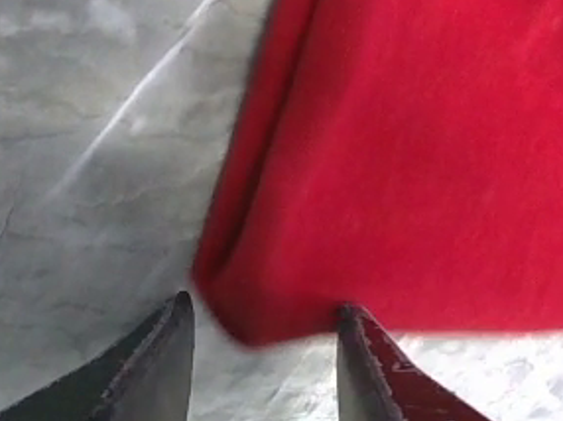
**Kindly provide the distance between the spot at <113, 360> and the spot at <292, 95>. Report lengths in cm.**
Roughly 6.1 centimetres.

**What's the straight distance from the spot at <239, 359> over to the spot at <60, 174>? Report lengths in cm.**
Roughly 6.2 centimetres.

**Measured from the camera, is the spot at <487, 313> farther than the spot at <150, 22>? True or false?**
True.

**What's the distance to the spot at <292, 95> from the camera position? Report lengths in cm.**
Roughly 14.4 centimetres.

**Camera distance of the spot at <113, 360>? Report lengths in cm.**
Roughly 10.8 centimetres.

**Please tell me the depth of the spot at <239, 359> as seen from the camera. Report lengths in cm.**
Roughly 16.8 centimetres.

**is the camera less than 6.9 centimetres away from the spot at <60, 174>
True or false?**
False.

